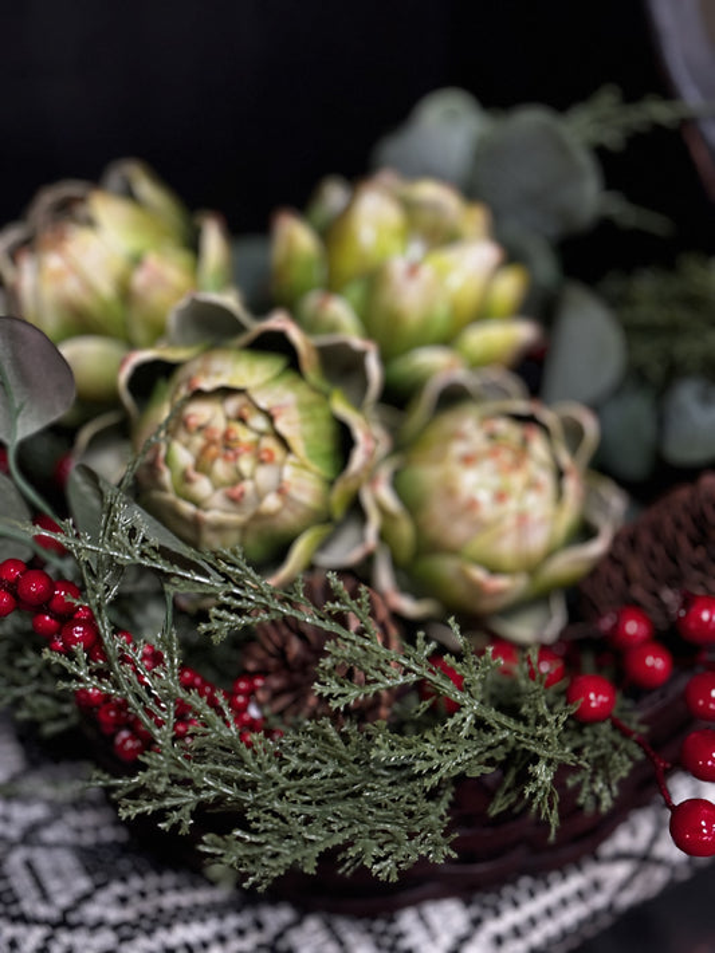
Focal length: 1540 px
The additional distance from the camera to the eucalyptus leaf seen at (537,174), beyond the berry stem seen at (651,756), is 7.2 inches.
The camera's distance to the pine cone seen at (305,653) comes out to 18.6 inches.
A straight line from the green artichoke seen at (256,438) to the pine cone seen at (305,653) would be 2.9 inches long.
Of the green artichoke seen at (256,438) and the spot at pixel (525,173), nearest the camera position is the green artichoke seen at (256,438).
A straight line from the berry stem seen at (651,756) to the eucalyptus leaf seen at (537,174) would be 10.9 inches long.
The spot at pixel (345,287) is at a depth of 22.2 inches.
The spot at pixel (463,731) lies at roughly 17.1 inches from the camera.
